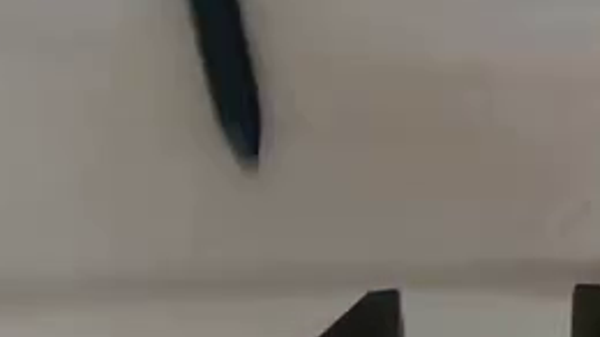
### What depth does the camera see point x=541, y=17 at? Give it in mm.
Approx. 165 millimeters.

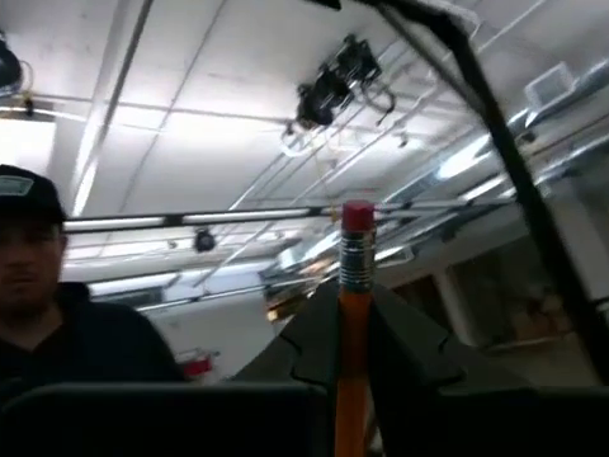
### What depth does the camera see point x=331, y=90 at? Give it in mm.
Approx. 2835 millimeters.

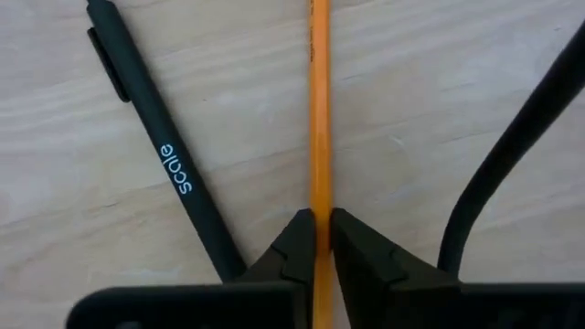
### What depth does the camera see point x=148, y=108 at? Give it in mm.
Approx. 93 millimeters.

